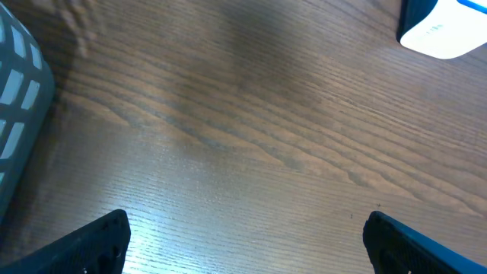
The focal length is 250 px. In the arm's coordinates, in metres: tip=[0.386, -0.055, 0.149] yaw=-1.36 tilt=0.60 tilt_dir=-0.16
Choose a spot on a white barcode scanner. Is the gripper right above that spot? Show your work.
White barcode scanner: at (442, 31)
Spot straight below the gripper: (205, 185)
Error right in the picture ≈ 0.257 m
Error up in the picture ≈ 0.173 m
Picture right, in the arm's axes = (cos(yaw), sin(yaw)) = (cos(-1.36), sin(-1.36)) = (0.209, -0.978)
Picture up, in the arm's axes = (-sin(yaw), cos(yaw)) = (0.978, 0.209)
Move = error right × picture right + error up × picture up = 0.257 × (0.209, -0.978) + 0.173 × (0.978, 0.209) = (0.223, -0.215) m
New position = tip + move = (0.386, -0.055) + (0.223, -0.215) = (0.609, -0.270) m
Length of the move = √(0.223² + (-0.215)²) = 0.310 m
Lined up (within 0.02 m)? 0.310 ≥ 0.02, so no
